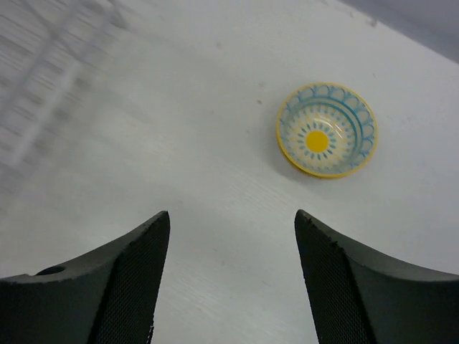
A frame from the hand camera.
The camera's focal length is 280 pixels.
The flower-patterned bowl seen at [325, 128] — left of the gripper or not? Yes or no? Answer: no
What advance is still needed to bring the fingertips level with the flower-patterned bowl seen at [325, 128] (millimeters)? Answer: That'd be 212 millimeters.
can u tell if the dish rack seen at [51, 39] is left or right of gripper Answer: I'd say left.
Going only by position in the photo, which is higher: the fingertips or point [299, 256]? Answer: The fingertips are higher in the photo.
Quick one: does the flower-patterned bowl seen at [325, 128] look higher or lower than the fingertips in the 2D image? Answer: In the 2D image, the flower-patterned bowl seen at [325, 128] appears higher than the fingertips.
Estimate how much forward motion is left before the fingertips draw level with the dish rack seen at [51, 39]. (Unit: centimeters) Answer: It's 34.1 centimeters.
